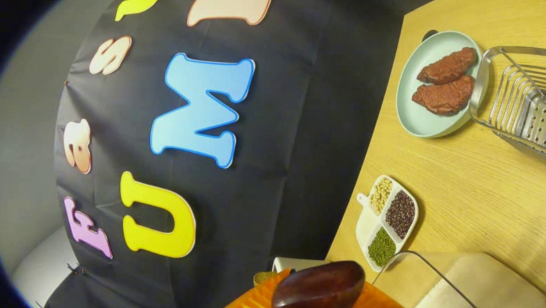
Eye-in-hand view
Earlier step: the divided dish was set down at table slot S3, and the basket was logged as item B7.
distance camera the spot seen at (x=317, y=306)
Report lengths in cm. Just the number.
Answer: 5.4
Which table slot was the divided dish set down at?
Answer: The divided dish was set down at table slot S3.
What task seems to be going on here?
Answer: Handling food on a table
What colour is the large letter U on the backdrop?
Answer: The letter U is yellow.
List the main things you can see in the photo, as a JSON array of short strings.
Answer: ["table", "round dish", "pieces of meat", "metal basket", "divided dish", "beans or grains", "large letters", "black backdrop", "dark glossy rounded object"]
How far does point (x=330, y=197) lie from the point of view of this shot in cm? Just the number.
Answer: 61.5
